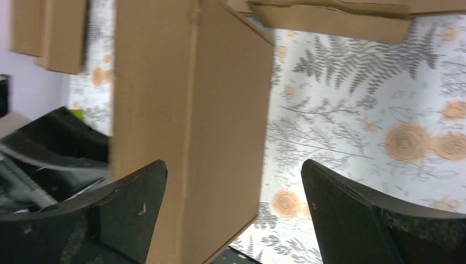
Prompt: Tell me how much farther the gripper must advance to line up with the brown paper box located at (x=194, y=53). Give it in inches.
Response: 3.9 in

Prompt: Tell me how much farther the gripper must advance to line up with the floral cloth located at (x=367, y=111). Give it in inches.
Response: 5.0 in

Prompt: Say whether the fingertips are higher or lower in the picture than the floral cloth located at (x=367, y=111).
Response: Lower

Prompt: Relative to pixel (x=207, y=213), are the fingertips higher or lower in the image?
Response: Higher

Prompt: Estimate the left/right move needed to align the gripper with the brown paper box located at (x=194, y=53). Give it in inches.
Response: Left by 1.3 in

